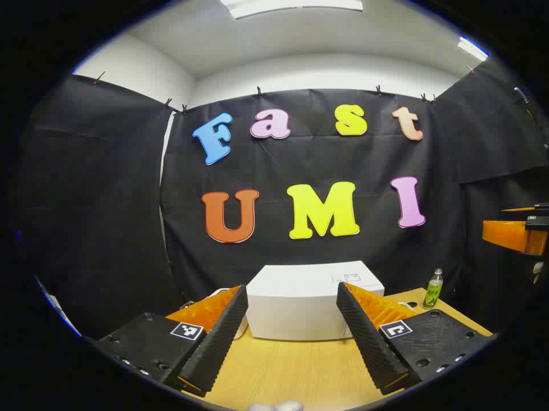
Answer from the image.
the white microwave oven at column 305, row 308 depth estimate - 401 mm.
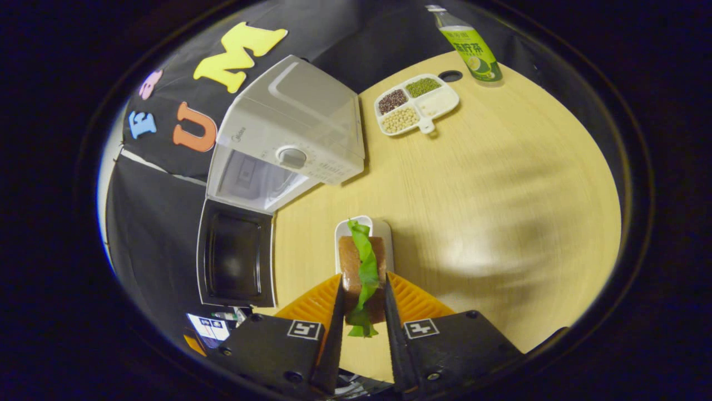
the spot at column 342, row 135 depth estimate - 260 mm.
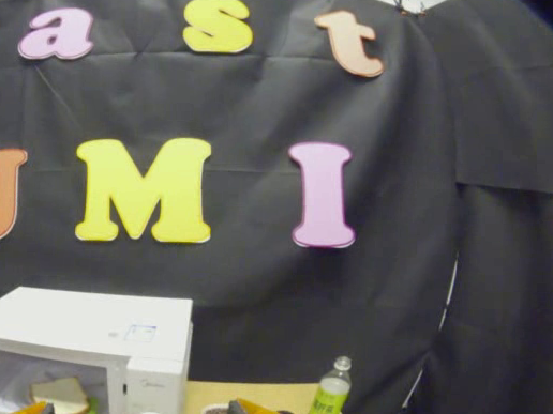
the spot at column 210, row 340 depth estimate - 840 mm.
